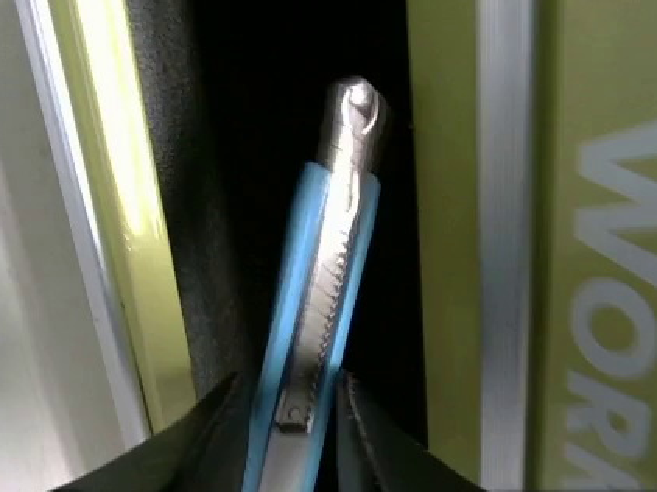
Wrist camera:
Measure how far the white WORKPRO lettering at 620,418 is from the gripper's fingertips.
7.3 cm
